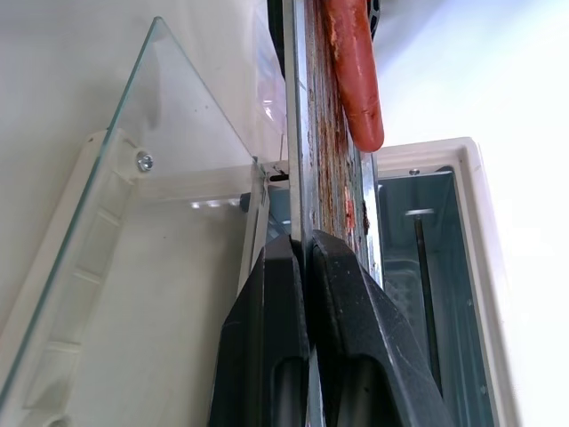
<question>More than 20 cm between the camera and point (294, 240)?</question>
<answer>No.</answer>
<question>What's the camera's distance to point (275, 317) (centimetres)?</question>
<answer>Relative to the camera, point (275, 317) sits at a depth of 6.1 cm.</answer>
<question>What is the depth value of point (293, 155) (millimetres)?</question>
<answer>From the viewpoint of this photo, point (293, 155) is 80 mm away.</answer>
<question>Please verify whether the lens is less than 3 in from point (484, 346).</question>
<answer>No.</answer>
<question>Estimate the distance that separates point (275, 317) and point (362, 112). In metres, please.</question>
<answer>distance from point (275, 317) to point (362, 112) is roughly 0.112 m</answer>
